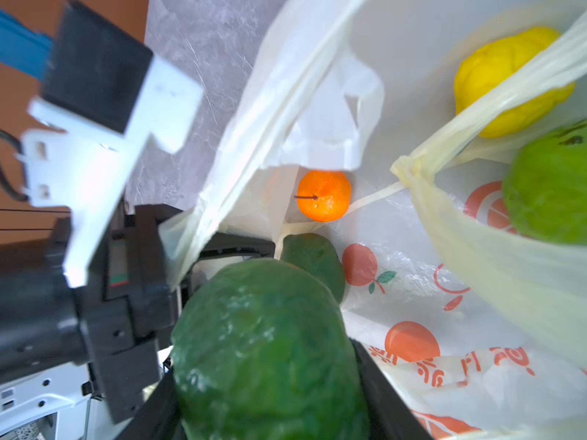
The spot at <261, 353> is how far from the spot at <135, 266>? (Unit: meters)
0.068 m
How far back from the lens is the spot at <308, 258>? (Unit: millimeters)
264 mm
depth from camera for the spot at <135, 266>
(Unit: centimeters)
9.9 cm
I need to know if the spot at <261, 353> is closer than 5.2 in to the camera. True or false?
true
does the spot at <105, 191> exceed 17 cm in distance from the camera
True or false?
false
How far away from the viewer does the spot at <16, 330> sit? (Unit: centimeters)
9.2 cm
